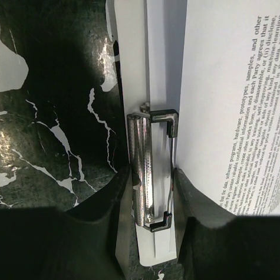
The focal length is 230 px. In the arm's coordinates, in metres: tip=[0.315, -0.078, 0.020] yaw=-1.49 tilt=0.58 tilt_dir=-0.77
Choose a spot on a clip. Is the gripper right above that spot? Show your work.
Clip: at (142, 171)
Going straight down, the gripper lands at: (154, 173)
Gap right in the image ≈ -0.009 m
Gap up in the image ≈ 0.006 m
Image right, in the arm's axes = (cos(yaw), sin(yaw)) = (cos(-1.49), sin(-1.49)) = (0.081, -0.997)
Image up, in the arm's axes = (-sin(yaw), cos(yaw)) = (0.997, 0.081)
Move = gap right · image right + gap up · image up = -0.009 · (0.081, -0.997) + 0.006 · (0.997, 0.081) = (0.005, 0.009) m
Target = tip + move = (0.315, -0.078) + (0.005, 0.009) = (0.320, -0.069) m
Distance to move = √(0.005² + 0.009²) = 0.010 m
Lined up (within 0.02 m)? 0.010 < 0.02, so yes
